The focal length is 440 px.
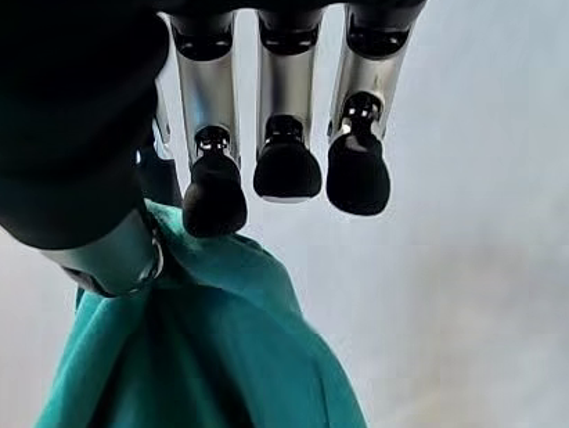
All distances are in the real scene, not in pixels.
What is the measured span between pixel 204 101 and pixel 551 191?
0.809 ft

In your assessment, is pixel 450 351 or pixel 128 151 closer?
pixel 128 151

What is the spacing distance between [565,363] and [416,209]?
5.21 inches

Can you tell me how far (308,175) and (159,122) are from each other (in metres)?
0.077

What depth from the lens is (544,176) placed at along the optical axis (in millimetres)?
295

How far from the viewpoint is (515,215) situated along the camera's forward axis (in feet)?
1.003

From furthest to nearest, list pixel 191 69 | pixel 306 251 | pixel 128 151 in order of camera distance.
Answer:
1. pixel 306 251
2. pixel 191 69
3. pixel 128 151

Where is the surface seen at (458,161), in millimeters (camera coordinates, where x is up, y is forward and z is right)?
(35, 315, 117)

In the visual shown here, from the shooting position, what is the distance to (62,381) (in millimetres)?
84

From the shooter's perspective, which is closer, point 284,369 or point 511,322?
point 284,369

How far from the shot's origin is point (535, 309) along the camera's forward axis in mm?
298

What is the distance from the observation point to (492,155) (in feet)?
1.004

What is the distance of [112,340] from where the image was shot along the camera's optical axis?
88 millimetres

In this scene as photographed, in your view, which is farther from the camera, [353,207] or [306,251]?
[306,251]

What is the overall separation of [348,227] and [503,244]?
10.8 centimetres

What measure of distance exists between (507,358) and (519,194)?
0.356ft

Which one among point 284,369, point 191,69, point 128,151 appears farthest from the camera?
point 191,69

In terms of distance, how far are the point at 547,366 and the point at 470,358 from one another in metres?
0.045

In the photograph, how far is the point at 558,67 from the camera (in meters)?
0.283

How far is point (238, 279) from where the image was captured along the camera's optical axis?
104 mm

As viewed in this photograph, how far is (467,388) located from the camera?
0.318 meters

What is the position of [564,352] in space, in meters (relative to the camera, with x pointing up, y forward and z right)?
(-0.087, 0.286, 0.172)

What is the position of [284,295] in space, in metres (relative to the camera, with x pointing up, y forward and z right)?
(-0.021, 0.113, 0.000)
